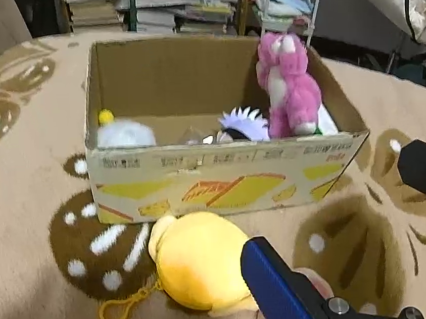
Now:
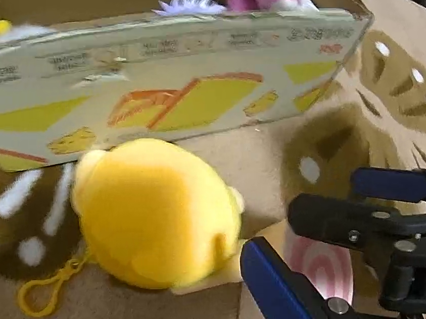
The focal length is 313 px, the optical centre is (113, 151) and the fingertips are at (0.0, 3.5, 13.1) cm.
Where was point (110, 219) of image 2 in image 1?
[174, 264]
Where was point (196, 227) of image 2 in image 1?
[231, 273]
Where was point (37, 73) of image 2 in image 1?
[150, 165]
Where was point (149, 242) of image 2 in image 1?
[199, 282]
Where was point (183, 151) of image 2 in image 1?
[229, 223]
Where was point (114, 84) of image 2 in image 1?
[191, 176]
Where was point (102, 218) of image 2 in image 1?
[169, 263]
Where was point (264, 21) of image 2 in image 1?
[287, 144]
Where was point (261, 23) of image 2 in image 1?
[285, 145]
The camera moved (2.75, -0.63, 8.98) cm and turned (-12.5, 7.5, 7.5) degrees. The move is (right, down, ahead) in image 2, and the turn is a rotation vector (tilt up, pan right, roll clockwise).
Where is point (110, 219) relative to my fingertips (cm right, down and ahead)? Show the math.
Same point in image 1: (174, 264)
Lens distortion: too large to triangulate
Estimated depth ≈ 15.9 cm
Right of the camera = (x - centre x) · depth / focal length = (110 - 113) · 15.9 / 313 = -0.2 cm
Down from the camera = (y - centre y) · depth / focal length = (219 - 151) · 15.9 / 313 = 3.5 cm
From the fingertips = (right, down, depth) - fingertips = (-0.2, 3.5, 15.9) - (0.0, 3.5, 13.1) = (-0.2, 0.0, 2.8) cm
Between the fingers? no
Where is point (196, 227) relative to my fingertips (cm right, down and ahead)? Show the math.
Same point in image 1: (231, 273)
Lens distortion: too large to triangulate
Estimated depth ≈ 14.5 cm
Right of the camera ≈ 4.1 cm
Down from the camera ≈ 3.7 cm
From the fingertips = (right, down, depth) - fingertips = (4.1, 3.7, 14.5) - (0.0, 3.5, 13.1) = (4.1, 0.2, 1.4) cm
Between the fingers? maybe
